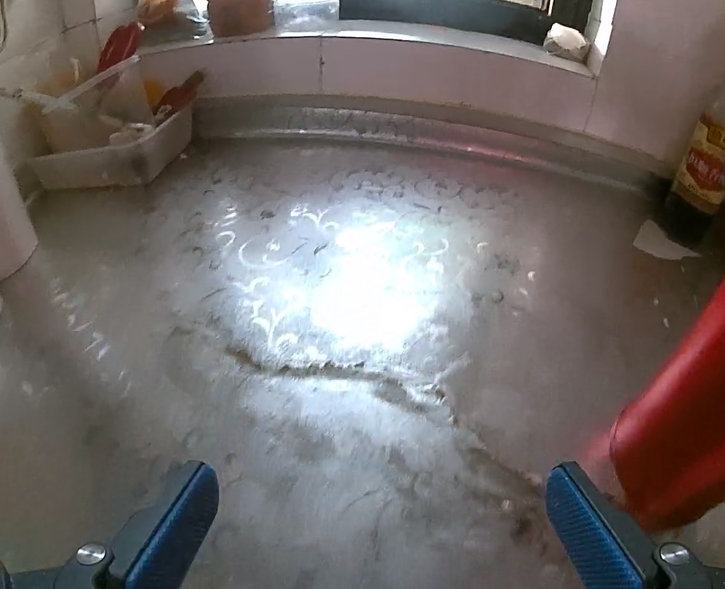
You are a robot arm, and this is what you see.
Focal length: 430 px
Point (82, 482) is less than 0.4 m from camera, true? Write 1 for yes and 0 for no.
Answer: 1
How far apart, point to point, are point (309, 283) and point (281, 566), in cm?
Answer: 18.7
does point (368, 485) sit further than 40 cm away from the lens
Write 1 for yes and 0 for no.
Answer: 0
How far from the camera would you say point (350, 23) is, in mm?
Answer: 445
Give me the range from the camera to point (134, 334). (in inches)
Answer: 10.3
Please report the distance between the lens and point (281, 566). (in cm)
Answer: 16.3
